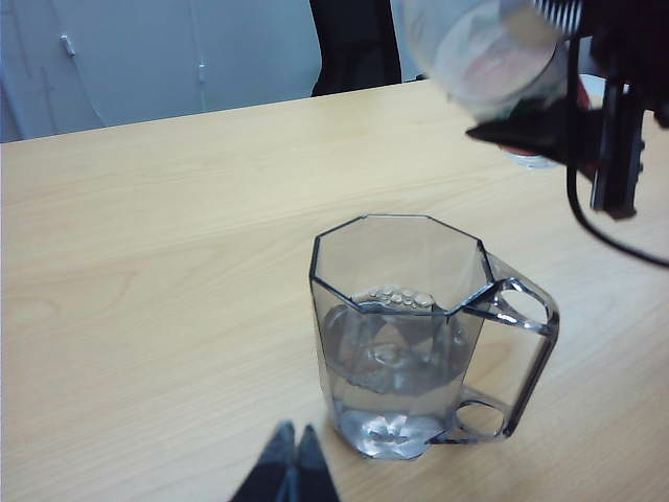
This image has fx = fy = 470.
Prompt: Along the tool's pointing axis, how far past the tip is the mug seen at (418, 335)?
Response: around 8.3 cm

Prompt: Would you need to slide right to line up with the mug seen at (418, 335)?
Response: yes

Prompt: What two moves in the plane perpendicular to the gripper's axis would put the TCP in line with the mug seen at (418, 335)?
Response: 3.8 cm to the right / 3.9 cm down

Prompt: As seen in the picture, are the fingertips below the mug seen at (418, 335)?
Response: yes

